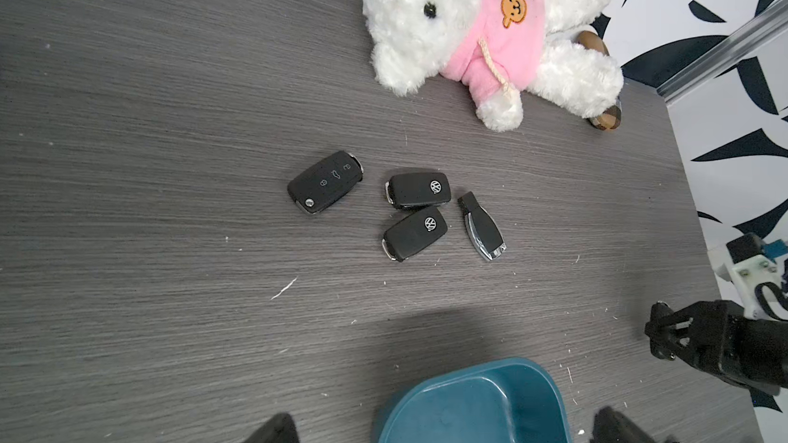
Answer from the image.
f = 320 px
the black plastic car key fob at <416, 190> distance to camera = 12.7 inches.
the black plastic car key fob at <416, 190> real width = 1.4 inches.
longest extent of the black plastic car key fob at <416, 190> = 2.7 inches.
